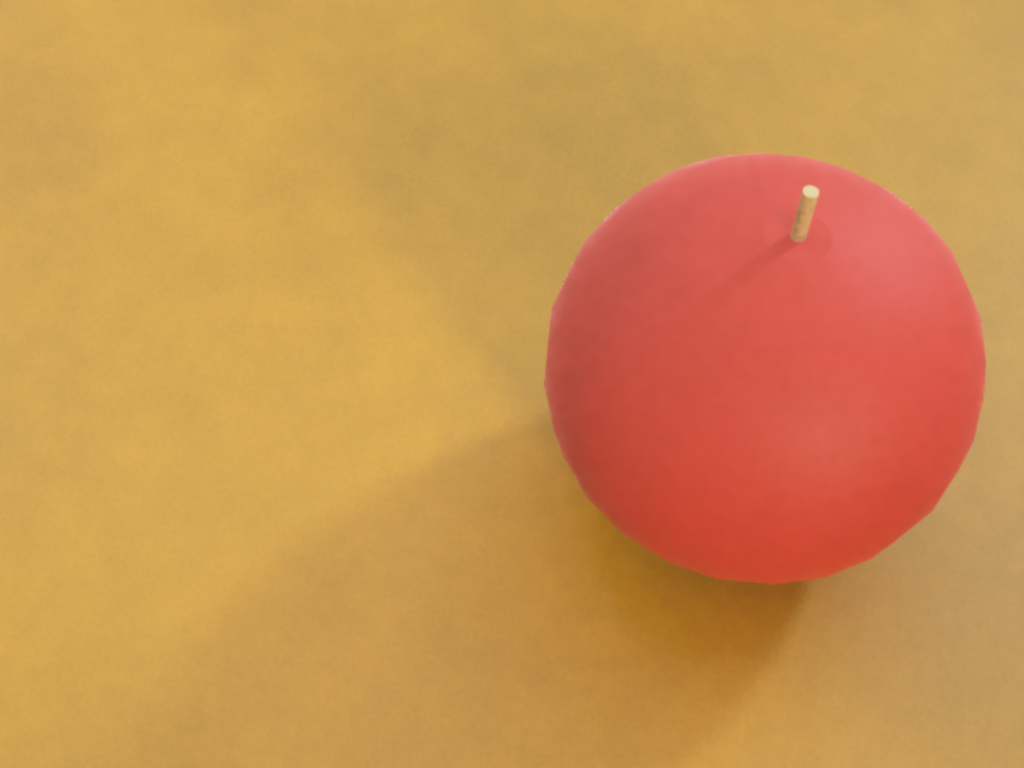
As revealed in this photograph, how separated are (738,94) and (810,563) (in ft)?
0.484

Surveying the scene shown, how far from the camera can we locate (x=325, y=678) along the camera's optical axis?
0.865 ft

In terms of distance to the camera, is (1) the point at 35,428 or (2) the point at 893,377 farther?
(1) the point at 35,428

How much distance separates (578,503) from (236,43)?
150mm

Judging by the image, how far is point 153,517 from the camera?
28.1 cm

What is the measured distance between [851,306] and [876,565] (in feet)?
0.234

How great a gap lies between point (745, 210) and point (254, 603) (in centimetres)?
11.3

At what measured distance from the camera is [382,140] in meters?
0.341

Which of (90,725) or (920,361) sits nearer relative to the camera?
(920,361)

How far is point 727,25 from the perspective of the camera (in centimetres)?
36.9

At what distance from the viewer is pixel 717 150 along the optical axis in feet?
1.127

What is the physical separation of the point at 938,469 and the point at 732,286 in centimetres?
4.6

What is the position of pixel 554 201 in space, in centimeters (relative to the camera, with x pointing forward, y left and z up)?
(33.2, -0.9, 4.1)

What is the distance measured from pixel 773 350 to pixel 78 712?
0.134 meters

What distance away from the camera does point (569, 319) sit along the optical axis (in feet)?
0.817

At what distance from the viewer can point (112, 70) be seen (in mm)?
351

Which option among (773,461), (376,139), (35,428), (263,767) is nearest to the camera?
(773,461)

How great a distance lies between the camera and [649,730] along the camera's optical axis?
260mm

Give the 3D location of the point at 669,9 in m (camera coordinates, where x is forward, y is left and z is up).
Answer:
(0.371, -0.039, 0.093)

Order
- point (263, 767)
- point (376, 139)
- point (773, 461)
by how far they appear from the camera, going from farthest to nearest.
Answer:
point (376, 139) → point (263, 767) → point (773, 461)

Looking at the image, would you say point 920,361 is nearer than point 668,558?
Yes

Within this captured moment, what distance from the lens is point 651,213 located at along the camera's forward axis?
245mm

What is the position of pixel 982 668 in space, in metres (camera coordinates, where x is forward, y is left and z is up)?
(0.269, -0.085, -0.051)
